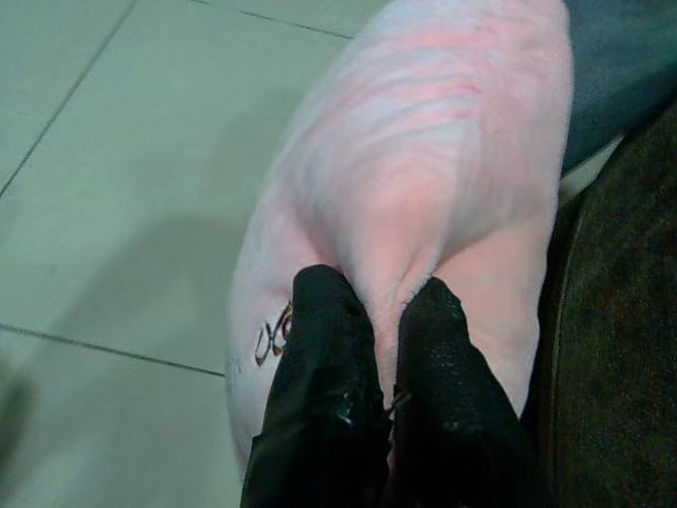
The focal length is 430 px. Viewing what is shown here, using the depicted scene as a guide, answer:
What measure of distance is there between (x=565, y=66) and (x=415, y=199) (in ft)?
0.447

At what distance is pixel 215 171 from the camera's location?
0.583 m

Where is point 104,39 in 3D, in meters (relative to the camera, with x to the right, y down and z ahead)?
(-0.374, -0.333, 0.675)

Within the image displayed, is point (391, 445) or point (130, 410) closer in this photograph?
point (391, 445)

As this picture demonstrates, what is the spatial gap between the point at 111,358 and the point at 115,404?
0.164ft

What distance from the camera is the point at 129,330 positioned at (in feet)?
1.573

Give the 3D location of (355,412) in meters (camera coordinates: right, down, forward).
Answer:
(0.002, 0.023, 0.061)

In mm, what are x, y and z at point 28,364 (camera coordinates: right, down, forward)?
(-329, 117, 450)

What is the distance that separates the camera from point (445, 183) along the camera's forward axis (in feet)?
0.313

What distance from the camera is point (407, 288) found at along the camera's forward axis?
8.1cm

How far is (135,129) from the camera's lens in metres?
0.601

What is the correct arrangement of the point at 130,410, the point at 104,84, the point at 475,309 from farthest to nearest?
the point at 104,84, the point at 130,410, the point at 475,309

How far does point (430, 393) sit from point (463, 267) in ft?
0.152

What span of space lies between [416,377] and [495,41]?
144 mm

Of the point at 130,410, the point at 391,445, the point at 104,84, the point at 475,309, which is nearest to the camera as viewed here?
the point at 391,445

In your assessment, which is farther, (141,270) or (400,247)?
(141,270)

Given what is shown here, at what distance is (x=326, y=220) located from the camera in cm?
11.3

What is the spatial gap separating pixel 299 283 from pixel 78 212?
0.551 m

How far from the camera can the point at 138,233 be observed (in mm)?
531

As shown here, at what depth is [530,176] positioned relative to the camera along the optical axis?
141 millimetres

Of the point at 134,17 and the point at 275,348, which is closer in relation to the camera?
the point at 275,348

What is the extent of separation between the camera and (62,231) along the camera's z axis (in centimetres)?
51.9

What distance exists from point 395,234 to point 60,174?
60.7cm
